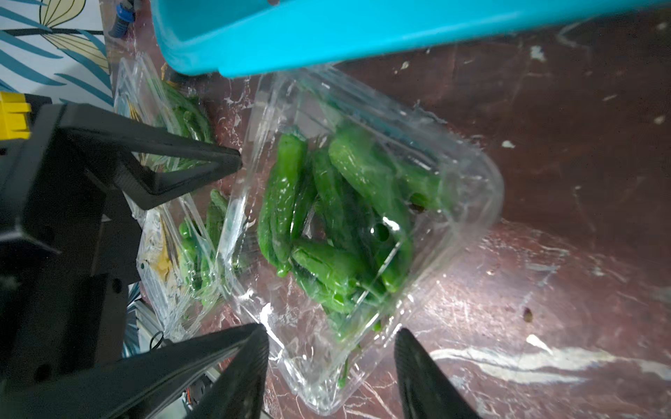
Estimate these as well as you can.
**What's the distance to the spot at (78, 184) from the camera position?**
Roughly 11.6 cm.

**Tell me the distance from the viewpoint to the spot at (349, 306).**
Roughly 13.0 cm.

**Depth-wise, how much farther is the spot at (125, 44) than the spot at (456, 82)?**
Roughly 31.4 cm.

